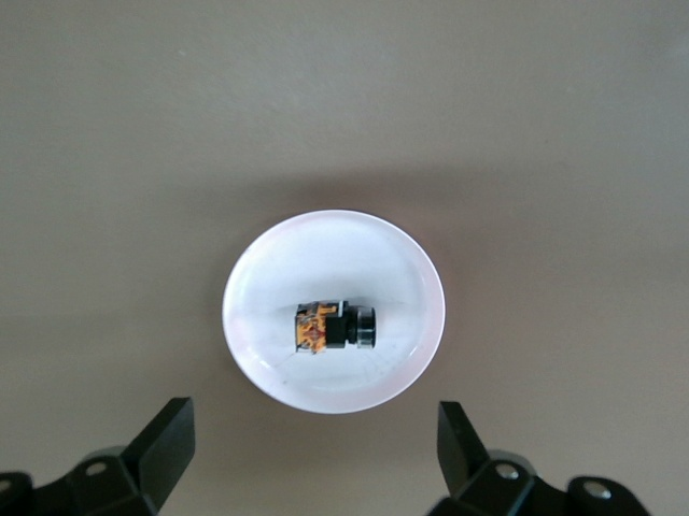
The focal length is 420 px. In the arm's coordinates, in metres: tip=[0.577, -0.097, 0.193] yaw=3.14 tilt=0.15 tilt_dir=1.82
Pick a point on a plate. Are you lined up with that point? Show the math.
Plate: at (324, 253)
Spot straight below the gripper: (323, 271)
Error right in the image ≈ 0.002 m
Error up in the image ≈ 0.017 m
Image right, in the arm's axes = (cos(yaw), sin(yaw)) = (cos(3.14), sin(3.14)) = (-1.000, 0.002)
Image up, in the arm's axes = (-sin(yaw), cos(yaw)) = (-0.002, -1.000)
Move = error right × image right + error up × image up = 0.002 × (-1.000, 0.002) + 0.017 × (-0.002, -1.000) = (-0.002, -0.017) m
Target = tip + move = (0.577, -0.097) + (-0.002, -0.017) = (0.575, -0.114) m
Length of the move = √((-0.002)² + (-0.017)²) = 0.017 m
Lined up (within 0.02 m)? 0.017 < 0.02, so yes
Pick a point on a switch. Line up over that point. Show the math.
Switch: at (331, 327)
Spot straight below the gripper: (323, 271)
Error right in the image ≈ 0.006 m
Error up in the image ≈ -0.039 m
Image right, in the arm's axes = (cos(yaw), sin(yaw)) = (cos(3.14), sin(3.14)) = (-1.000, 0.002)
Image up, in the arm's axes = (-sin(yaw), cos(yaw)) = (-0.002, -1.000)
Move = error right × image right + error up × image up = 0.006 × (-1.000, 0.002) + (-0.039) × (-0.002, -1.000) = (-0.006, 0.039) m
Target = tip + move = (0.577, -0.097) + (-0.006, 0.039) = (0.571, -0.058) m
Length of the move = √((-0.006)² + 0.039²) = 0.039 m
Lined up already (within 0.02 m)? 0.039 ≥ 0.02, so no
